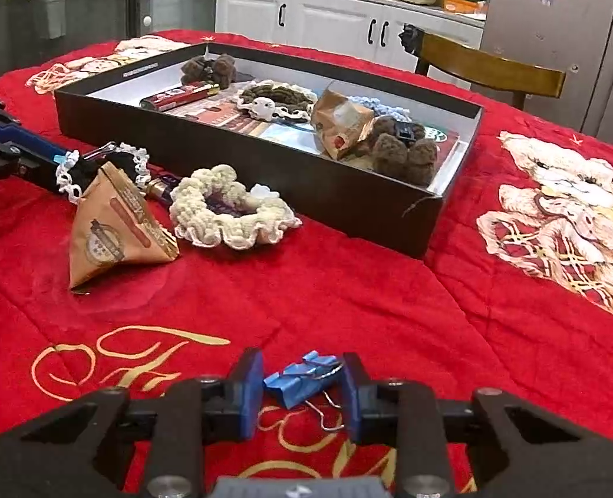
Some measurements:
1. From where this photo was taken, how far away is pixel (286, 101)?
39.8 centimetres
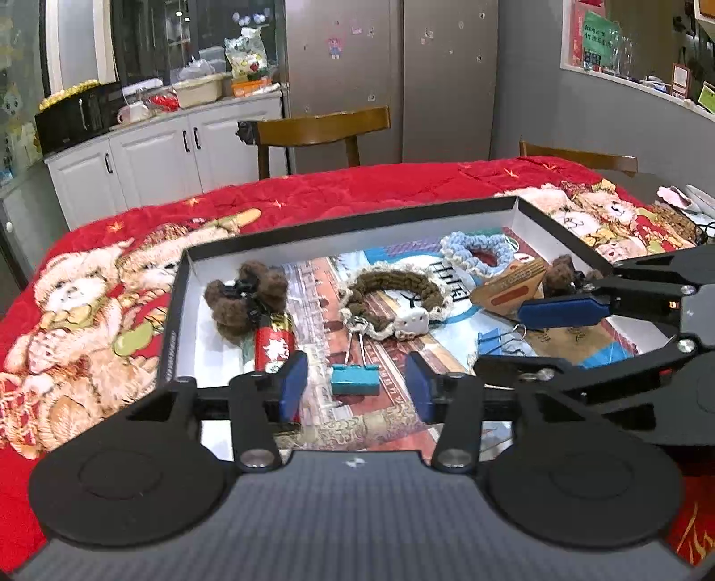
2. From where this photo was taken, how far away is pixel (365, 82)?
112.2 centimetres
